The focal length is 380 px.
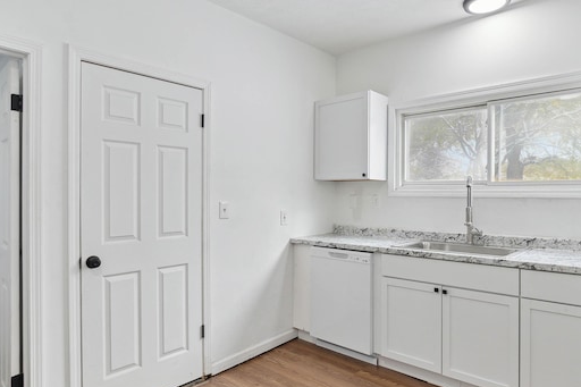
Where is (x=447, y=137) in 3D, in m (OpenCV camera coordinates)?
(1.33, -0.47, 3.12)

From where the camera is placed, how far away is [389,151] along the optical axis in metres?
3.34

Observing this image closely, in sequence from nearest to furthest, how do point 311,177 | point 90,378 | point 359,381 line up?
1. point 90,378
2. point 359,381
3. point 311,177

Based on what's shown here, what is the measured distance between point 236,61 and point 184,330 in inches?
77.6

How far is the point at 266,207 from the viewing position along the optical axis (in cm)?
313

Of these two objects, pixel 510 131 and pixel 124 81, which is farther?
pixel 510 131

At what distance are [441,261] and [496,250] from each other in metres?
0.53

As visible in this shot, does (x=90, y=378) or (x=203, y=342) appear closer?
(x=90, y=378)

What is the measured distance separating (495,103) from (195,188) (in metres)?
2.30

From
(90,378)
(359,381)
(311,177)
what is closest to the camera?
(90,378)

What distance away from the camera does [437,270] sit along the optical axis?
2.40 meters

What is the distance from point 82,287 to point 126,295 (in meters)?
0.25

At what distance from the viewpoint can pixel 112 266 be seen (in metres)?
2.23

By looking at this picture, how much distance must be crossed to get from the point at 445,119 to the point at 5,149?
119 inches

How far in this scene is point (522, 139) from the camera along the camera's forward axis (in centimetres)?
270

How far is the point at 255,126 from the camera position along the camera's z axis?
10.0ft

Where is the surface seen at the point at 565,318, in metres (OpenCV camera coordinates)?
(1.46, 0.66, 1.90)

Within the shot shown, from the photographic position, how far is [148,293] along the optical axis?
237 centimetres

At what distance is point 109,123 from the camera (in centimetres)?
223

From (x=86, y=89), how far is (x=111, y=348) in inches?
57.4

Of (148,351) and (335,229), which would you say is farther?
(335,229)

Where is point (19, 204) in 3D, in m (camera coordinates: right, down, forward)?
(-1.37, 0.06, 2.03)

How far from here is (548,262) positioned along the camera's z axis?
1979 millimetres
